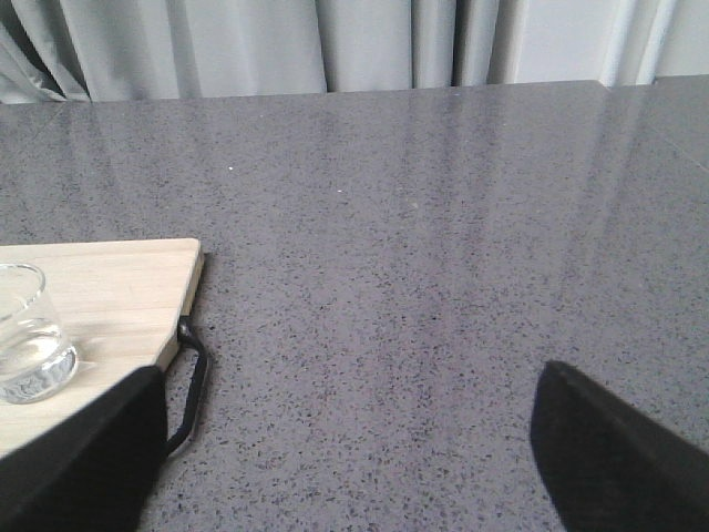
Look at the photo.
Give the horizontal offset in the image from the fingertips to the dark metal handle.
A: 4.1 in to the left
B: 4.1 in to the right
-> A
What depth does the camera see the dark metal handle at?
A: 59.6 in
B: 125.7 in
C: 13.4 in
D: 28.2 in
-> C
